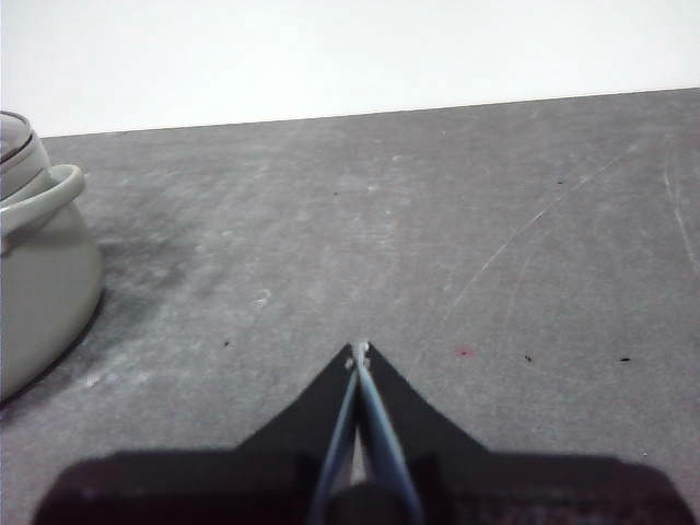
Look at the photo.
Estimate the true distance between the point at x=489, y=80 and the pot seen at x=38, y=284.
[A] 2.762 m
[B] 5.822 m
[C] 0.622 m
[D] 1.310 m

C

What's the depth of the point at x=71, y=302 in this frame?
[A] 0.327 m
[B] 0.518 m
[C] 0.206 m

A

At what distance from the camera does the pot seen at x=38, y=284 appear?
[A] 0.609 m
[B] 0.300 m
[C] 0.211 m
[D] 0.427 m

B

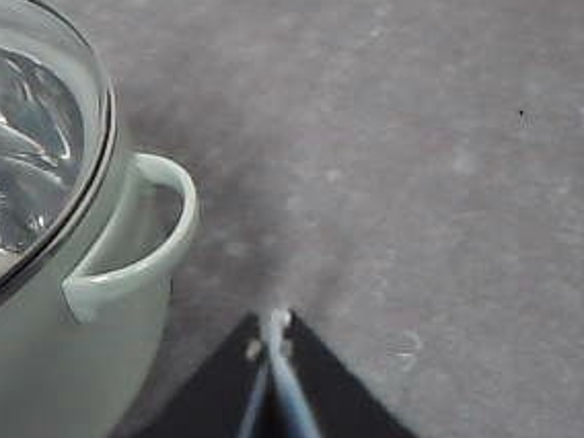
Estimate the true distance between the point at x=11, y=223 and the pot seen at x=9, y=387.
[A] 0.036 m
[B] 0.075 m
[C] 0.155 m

C

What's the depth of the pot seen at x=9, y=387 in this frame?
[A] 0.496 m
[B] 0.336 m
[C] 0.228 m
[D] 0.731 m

B

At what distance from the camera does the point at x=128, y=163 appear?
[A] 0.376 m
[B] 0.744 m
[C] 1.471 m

A

